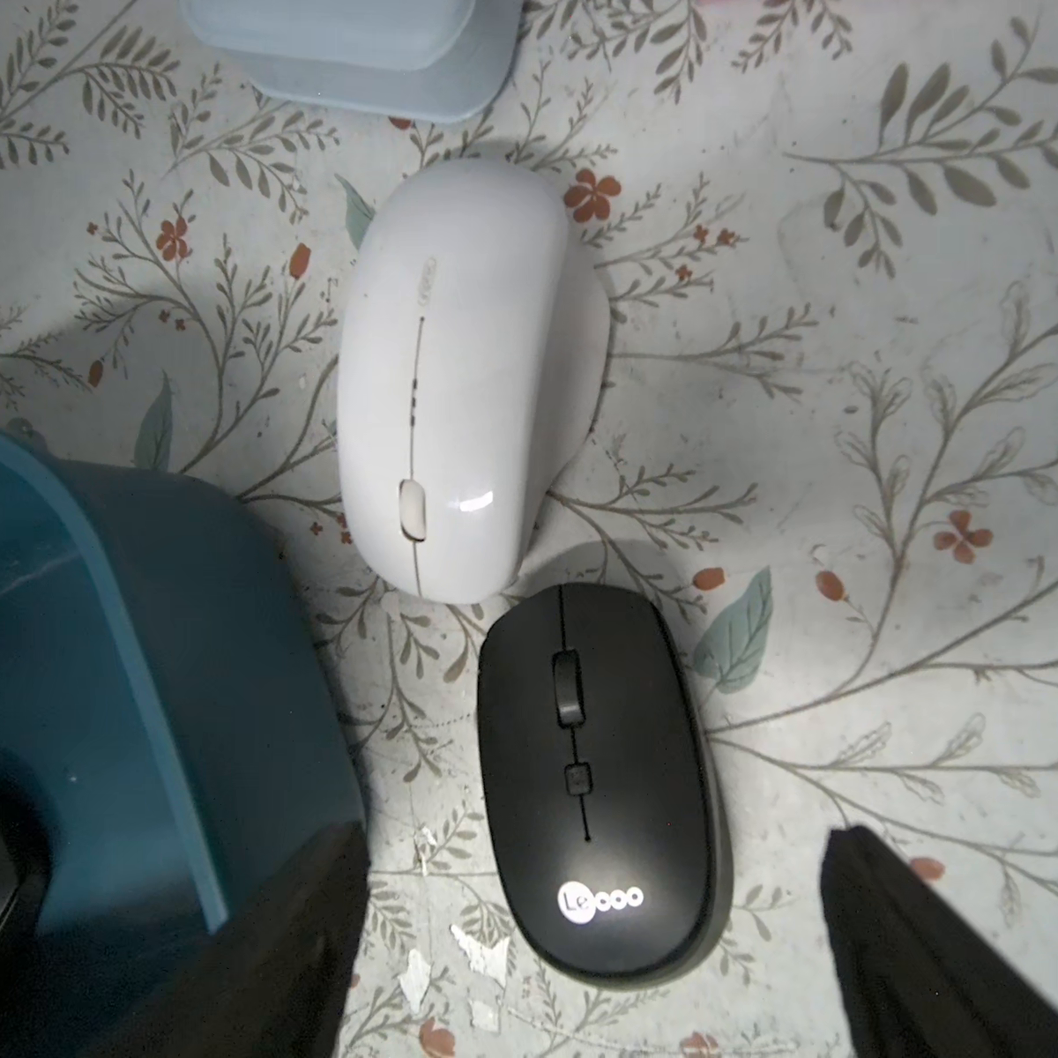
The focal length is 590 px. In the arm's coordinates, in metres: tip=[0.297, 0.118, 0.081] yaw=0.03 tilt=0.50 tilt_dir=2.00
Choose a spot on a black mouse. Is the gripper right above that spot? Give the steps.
Black mouse: pixel (611, 843)
Spot straight below the gripper: (645, 745)
Offset right in the picture: about -0.008 m
Offset up in the picture: about -0.021 m
Picture right, in the arm's axes = (cos(yaw), sin(yaw)) = (cos(0.03), sin(0.03)) = (1.000, 0.030)
Picture up, in the arm's axes = (-sin(yaw), cos(yaw)) = (-0.030, 1.000)
Move = offset right * picture right + offset up * picture up = -0.008 * (1.000, 0.030) + (-0.021) * (-0.030, 1.000) = (-0.007, -0.021) m
Goal = tip + move = (0.297, 0.118) + (-0.007, -0.021) = (0.290, 0.097) m
Length of the move = sqrt((-0.007)^2 + (-0.021)^2) = 0.022 m
Lined up (within 0.02 m)? 0.022 >= 0.02, so no
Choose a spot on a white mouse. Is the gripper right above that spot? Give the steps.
White mouse: pixel (476, 306)
Spot straight below the gripper: (645, 745)
Offset right in the picture: about -0.039 m
Offset up in the picture: about 0.097 m
Picture right, in the arm's axes = (cos(yaw), sin(yaw)) = (cos(0.03), sin(0.03)) = (1.000, 0.030)
Picture up, in the arm's axes = (-sin(yaw), cos(yaw)) = (-0.030, 1.000)
Move = offset right * picture right + offset up * picture up = -0.039 * (1.000, 0.030) + 0.097 * (-0.030, 1.000) = (-0.042, 0.096) m
Goal = tip + move = (0.297, 0.118) + (-0.042, 0.096) = (0.255, 0.214) m
Length of the move = sqrt((-0.042)^2 + 0.096^2) = 0.105 m
Lined up (within 0.02 m)? 0.105 >= 0.02, so no
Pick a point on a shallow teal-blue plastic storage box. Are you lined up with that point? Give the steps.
Shallow teal-blue plastic storage box: pixel (47, 633)
Spot straight below the gripper: (645, 745)
Offset right in the picture: about -0.215 m
Offset up in the picture: about 0.011 m
Picture right, in the arm's axes = (cos(yaw), sin(yaw)) = (cos(0.03), sin(0.03)) = (1.000, 0.030)
Picture up, in the arm's axes = (-sin(yaw), cos(yaw)) = (-0.030, 1.000)
Move = offset right * picture right + offset up * picture up = -0.215 * (1.000, 0.030) + 0.011 * (-0.030, 1.000) = (-0.215, 0.005) m
Goal = tip + move = (0.297, 0.118) + (-0.215, 0.005) = (0.082, 0.123) m
Length of the move = sqrt((-0.215)^2 + 0.005^2) = 0.215 m
Lined up (within 0.02 m)? 0.215 >= 0.02, so no
